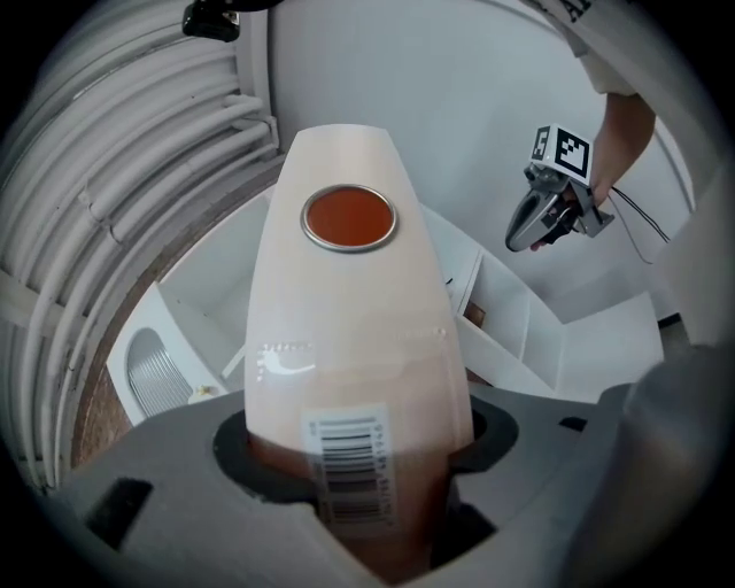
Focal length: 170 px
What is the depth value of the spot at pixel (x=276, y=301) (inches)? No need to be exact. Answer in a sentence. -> The camera sees the spot at pixel (x=276, y=301) at a depth of 3 in.
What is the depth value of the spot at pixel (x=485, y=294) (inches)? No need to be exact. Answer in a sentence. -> The camera sees the spot at pixel (x=485, y=294) at a depth of 24 in.
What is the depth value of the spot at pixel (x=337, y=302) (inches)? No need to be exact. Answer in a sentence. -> The camera sees the spot at pixel (x=337, y=302) at a depth of 3 in.
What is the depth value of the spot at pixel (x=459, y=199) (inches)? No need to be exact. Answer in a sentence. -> The camera sees the spot at pixel (x=459, y=199) at a depth of 27 in.
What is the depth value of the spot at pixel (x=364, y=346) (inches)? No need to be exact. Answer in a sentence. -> The camera sees the spot at pixel (x=364, y=346) at a depth of 3 in.
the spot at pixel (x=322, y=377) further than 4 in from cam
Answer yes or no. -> No
